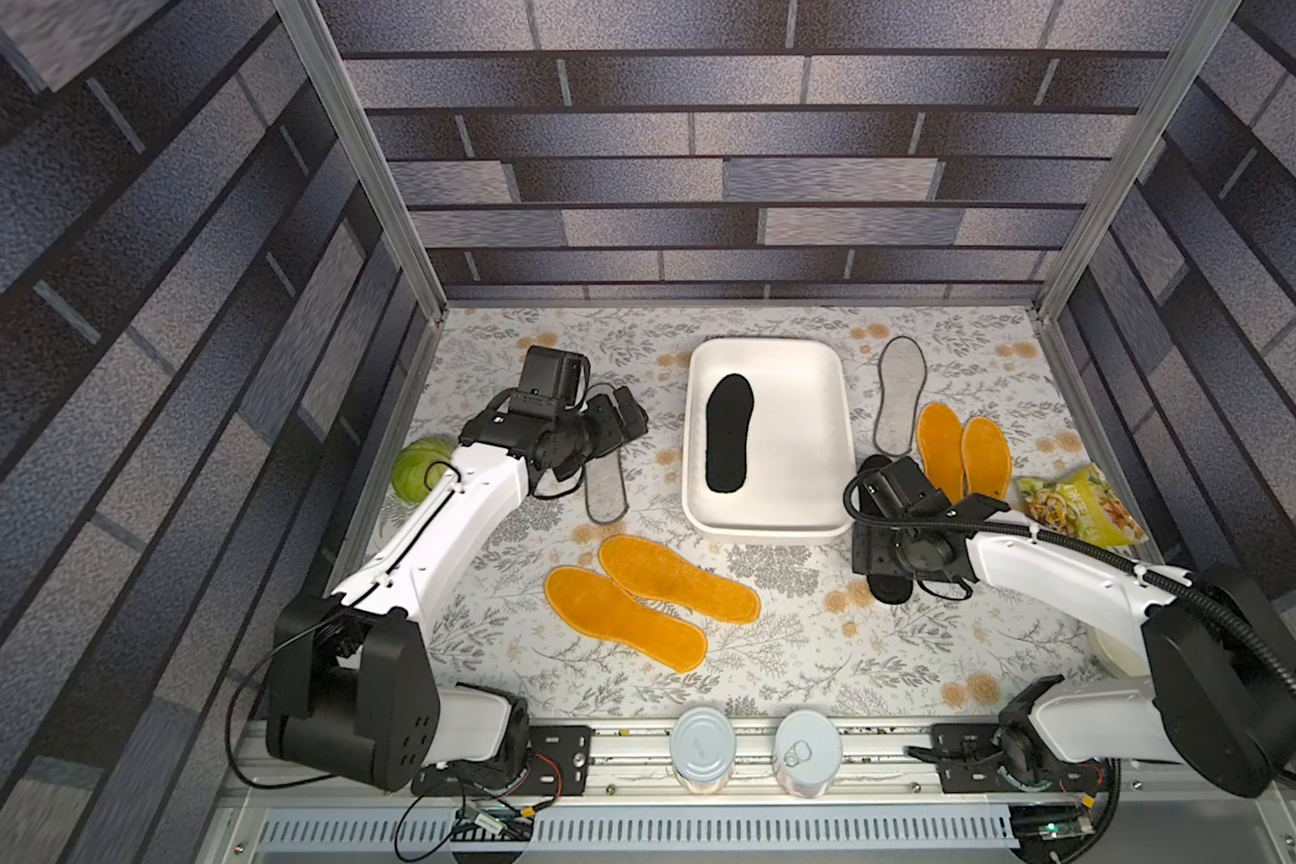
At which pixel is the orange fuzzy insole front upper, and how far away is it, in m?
(641, 568), 0.901 m
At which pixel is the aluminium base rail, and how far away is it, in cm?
(967, 795), 73.6 cm
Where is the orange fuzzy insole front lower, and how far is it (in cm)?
(586, 602), 87.2 cm
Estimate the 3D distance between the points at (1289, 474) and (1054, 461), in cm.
30.2
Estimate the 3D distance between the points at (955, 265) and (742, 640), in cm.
78.7
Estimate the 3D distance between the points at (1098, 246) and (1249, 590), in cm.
82.5
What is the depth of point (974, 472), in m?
1.00
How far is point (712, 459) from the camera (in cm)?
100.7
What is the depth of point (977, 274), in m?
1.24
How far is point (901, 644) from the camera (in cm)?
84.5
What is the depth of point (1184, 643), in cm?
42.9
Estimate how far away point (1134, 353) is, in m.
1.03
